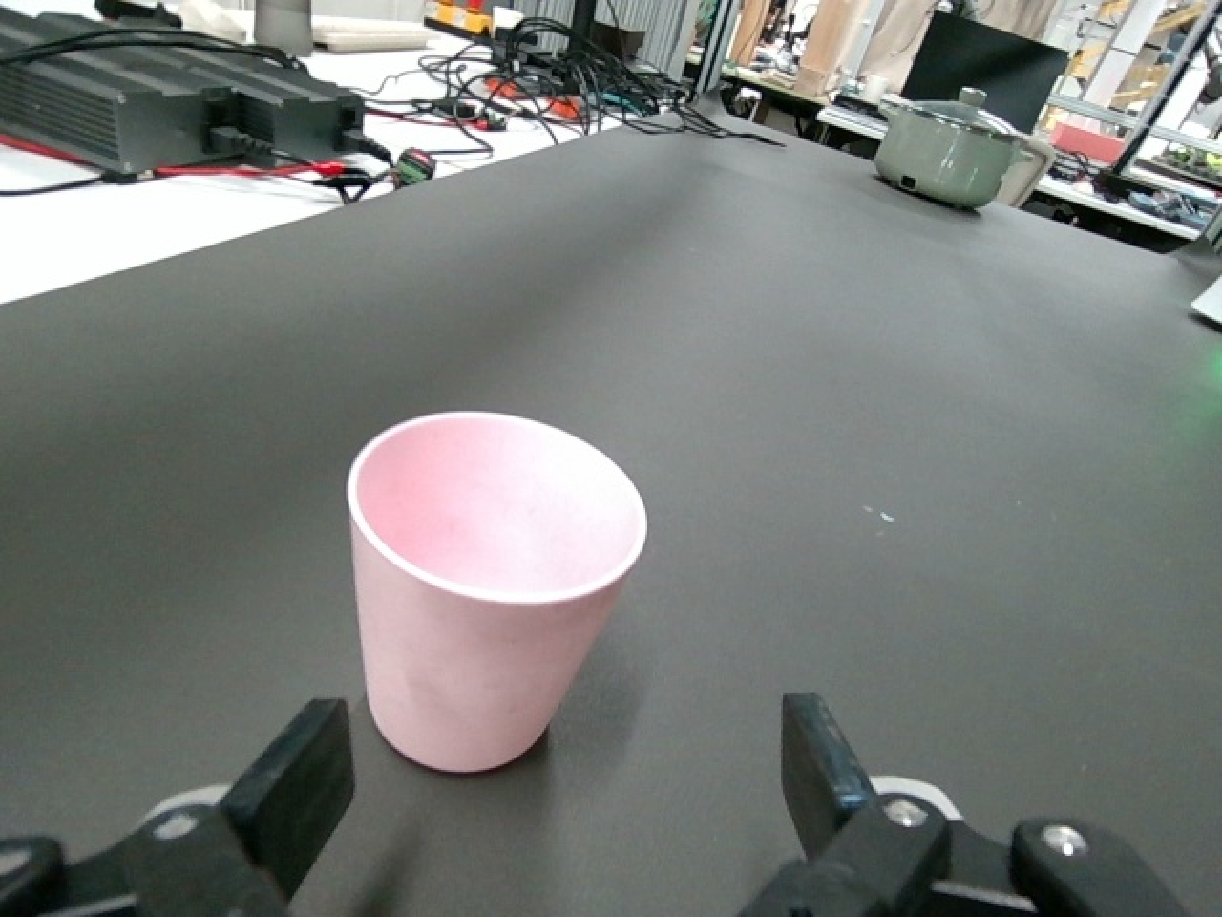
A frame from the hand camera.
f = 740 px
How wide must the gripper open to fit around the pink cup?
=> A gripper closing on the pink cup needs an opening of about 2.6 in.
What would the pink cup measure tip to tip?
=> The object referred to as the pink cup is roughly 3.9 in long.
Tell me how far into the scene the pink cup sits, measured from the camera.
=> In camera coordinates, the pink cup has a depth of 9.1 in.
